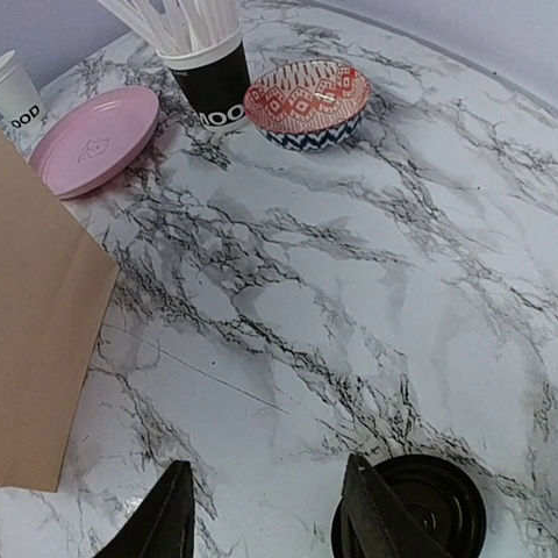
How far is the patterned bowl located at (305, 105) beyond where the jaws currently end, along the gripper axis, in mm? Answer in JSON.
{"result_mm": 365}
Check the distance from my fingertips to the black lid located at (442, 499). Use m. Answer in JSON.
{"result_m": 0.164}
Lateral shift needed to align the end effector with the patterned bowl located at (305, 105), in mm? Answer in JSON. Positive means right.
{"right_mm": 44}
